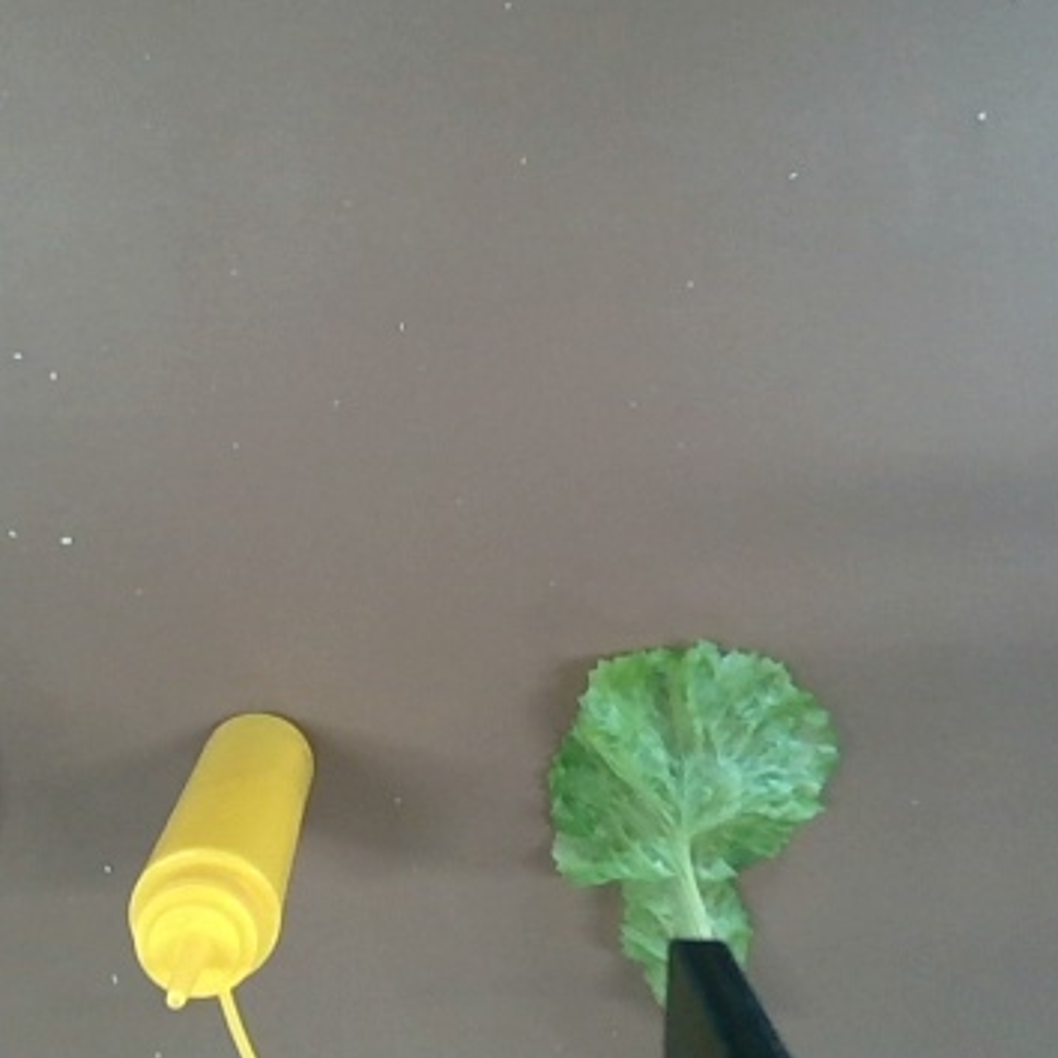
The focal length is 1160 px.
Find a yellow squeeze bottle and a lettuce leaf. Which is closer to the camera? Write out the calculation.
Yellow squeeze bottle: pixel (204, 910), depth ~ 34.7 cm
Lettuce leaf: pixel (694, 760), depth ~ 46.6 cm
Comparison: 34.7 < 46.6
Closer to the camera: yellow squeeze bottle
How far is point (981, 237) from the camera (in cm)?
44.4
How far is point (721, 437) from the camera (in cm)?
46.3
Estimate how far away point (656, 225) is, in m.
0.45
